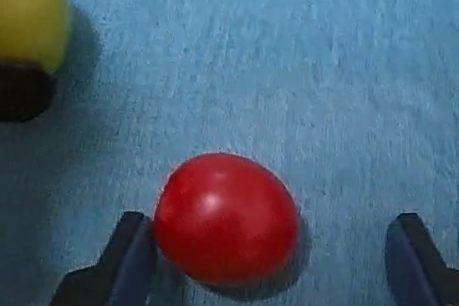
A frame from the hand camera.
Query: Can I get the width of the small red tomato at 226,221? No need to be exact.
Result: The small red tomato at 226,221 has a width of 33 mm.
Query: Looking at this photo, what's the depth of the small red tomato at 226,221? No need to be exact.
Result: Relative to the camera, the small red tomato at 226,221 sits at a depth of 109 mm.
